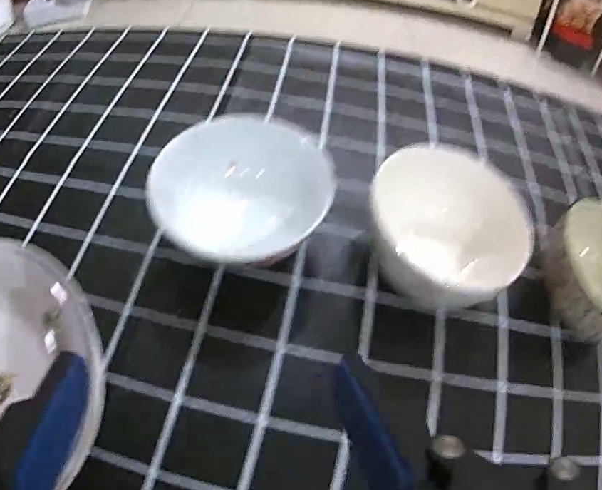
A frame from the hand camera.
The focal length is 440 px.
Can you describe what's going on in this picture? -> Several pale, rounded dishes are spread out on a dark surface marked with a grid of light lines. The tips of a gripper with dark blue parts show along the bottom edge. A pale floor and a few blurry items are visible in the background.
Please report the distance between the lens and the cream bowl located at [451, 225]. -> The distance from the camera to the cream bowl located at [451, 225] is 301 mm.
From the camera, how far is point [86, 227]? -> The scene depth at point [86, 227] is 289 mm.
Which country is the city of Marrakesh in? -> Morocco
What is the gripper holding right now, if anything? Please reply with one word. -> Nothing
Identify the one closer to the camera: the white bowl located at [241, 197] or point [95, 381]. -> Between the white bowl located at [241, 197] and point [95, 381], the one more in the foreground is point [95, 381].
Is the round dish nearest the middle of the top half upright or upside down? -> Upright
